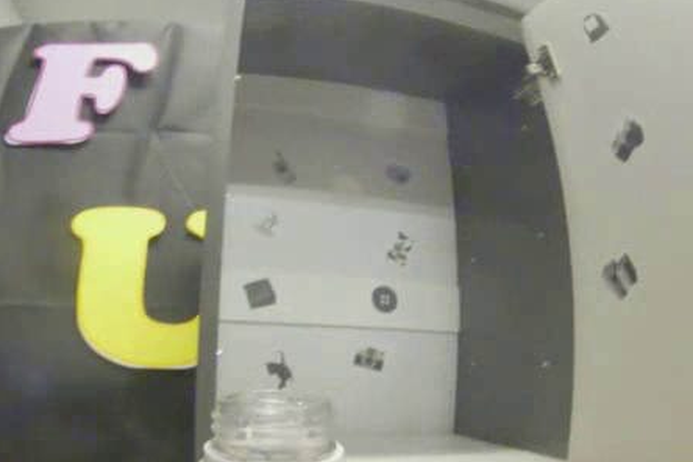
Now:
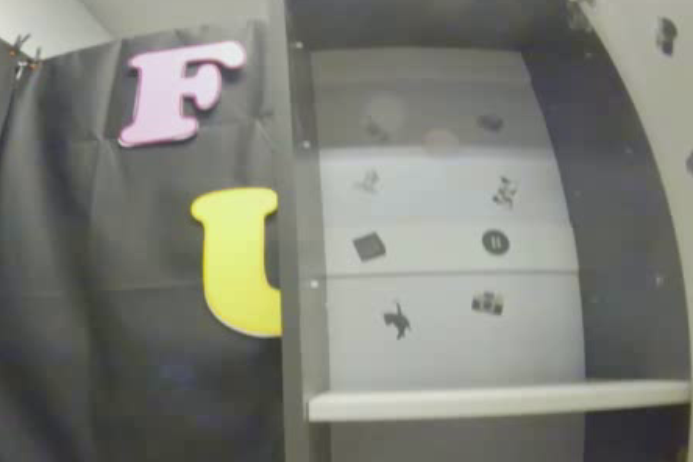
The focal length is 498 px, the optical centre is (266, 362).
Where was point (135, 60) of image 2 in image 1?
[41, 49]
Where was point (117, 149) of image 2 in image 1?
[2, 146]
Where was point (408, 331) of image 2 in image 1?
[289, 382]
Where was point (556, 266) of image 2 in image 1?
[439, 327]
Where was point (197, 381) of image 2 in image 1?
[63, 409]
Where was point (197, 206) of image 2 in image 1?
[78, 221]
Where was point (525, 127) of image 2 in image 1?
[431, 182]
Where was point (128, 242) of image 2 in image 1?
[0, 252]
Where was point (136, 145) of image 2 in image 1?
[23, 145]
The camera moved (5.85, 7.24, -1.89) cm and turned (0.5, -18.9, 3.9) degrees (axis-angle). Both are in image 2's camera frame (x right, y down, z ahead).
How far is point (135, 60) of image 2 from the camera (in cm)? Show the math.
In image 1: (41, 49)
Lens distortion: too large to triangulate
Estimated depth ≈ 99.0 cm
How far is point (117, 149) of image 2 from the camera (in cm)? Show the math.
In image 1: (2, 146)
Lens distortion: too large to triangulate
Estimated depth ≈ 96.7 cm
